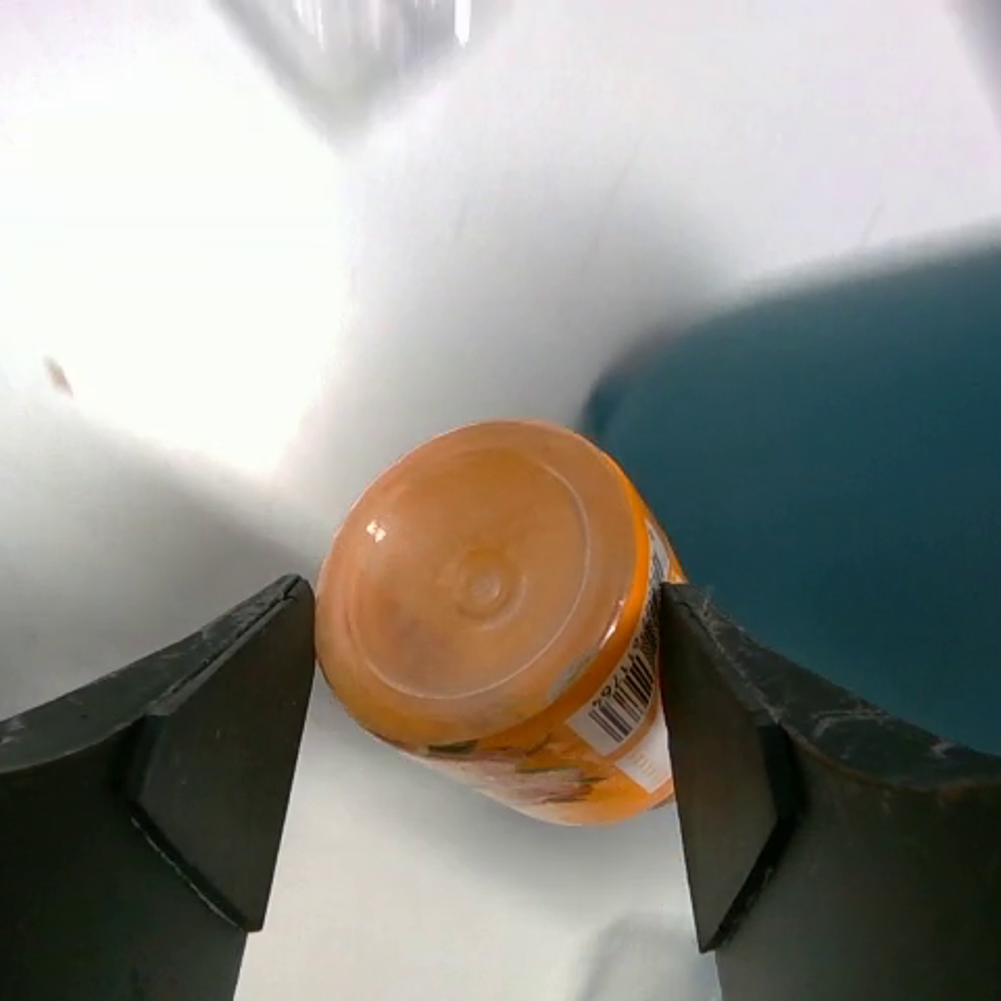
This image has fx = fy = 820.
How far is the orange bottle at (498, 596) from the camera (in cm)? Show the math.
Physical span ≈ 6.8 cm
Edge pixels: (489, 796), (507, 421)
Apparent span = √((507 − 489)² + (796 − 421)²) = 375 px
Depth = focal length × physical span / apparent span = 820 × 6.8 / 375 = 14.9 cm
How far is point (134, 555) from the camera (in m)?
0.261
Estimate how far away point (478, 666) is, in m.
0.132
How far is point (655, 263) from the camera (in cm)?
36.5
